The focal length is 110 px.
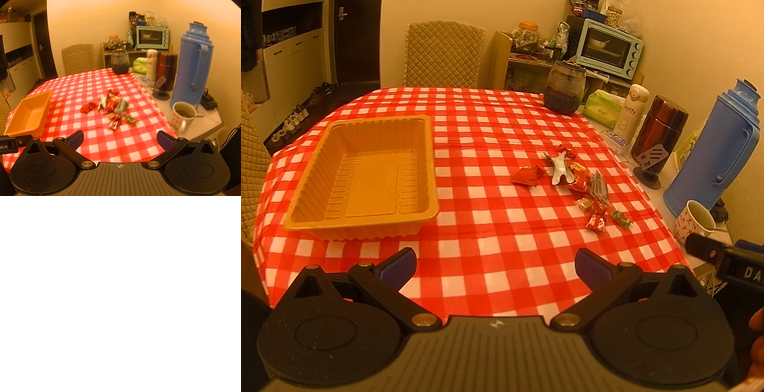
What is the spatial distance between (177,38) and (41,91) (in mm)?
1503

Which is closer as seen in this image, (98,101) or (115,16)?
(98,101)

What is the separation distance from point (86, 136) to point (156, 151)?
223 millimetres

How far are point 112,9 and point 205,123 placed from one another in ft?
5.47

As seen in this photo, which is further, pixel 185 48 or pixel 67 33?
pixel 67 33

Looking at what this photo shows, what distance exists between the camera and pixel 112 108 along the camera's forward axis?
43.4 cm

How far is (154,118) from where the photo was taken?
15.75 inches

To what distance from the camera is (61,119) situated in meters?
0.42

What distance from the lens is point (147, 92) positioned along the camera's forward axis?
54.7 cm

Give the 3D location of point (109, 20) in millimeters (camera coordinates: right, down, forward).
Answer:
(-148, -1153, 1243)

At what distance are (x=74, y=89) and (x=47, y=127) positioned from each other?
306 mm

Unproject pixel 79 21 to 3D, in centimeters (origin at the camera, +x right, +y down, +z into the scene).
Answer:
(-55.7, -112.8, 116.2)

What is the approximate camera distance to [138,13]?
4.026 feet

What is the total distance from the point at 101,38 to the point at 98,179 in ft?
5.40

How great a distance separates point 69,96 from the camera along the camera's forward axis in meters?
0.56

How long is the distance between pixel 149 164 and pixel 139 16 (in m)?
1.75

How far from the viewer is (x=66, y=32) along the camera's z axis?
1198mm

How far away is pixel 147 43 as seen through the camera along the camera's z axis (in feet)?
4.11

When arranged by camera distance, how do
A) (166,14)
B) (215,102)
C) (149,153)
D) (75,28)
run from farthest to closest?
(75,28), (166,14), (215,102), (149,153)

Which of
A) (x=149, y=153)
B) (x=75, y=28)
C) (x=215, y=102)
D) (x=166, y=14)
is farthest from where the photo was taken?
(x=75, y=28)

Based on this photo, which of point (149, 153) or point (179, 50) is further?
point (179, 50)

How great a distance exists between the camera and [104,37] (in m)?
1.37

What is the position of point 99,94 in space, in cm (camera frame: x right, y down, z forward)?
(-10.3, -4.7, 55.2)
